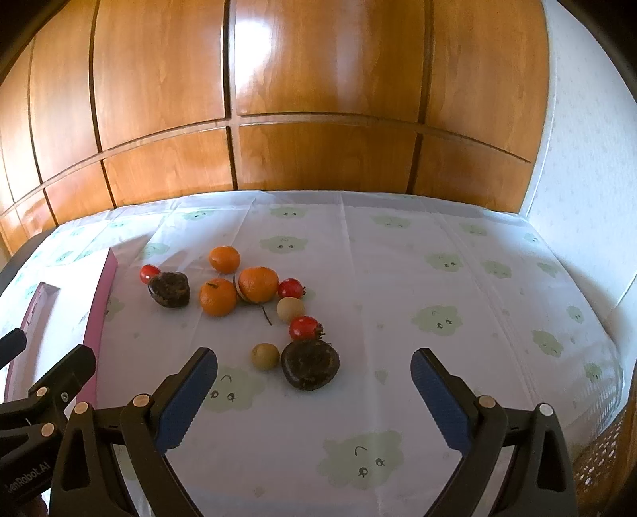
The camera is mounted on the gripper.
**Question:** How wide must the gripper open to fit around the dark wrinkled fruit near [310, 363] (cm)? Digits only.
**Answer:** 4.5

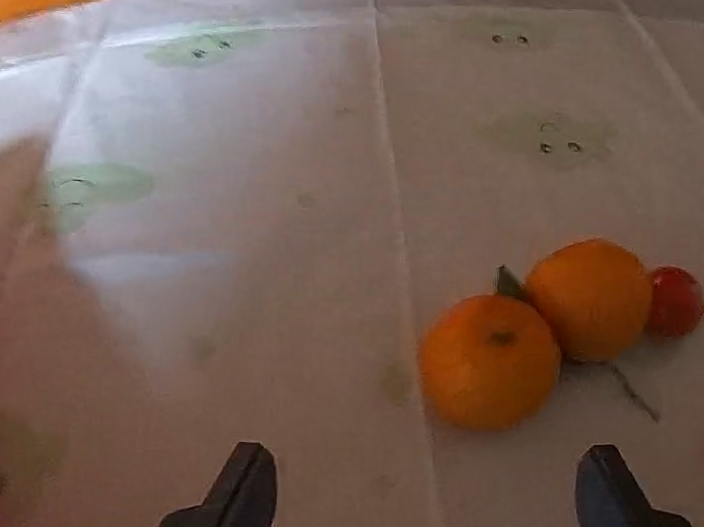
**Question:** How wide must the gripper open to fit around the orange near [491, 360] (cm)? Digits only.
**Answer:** 3.9

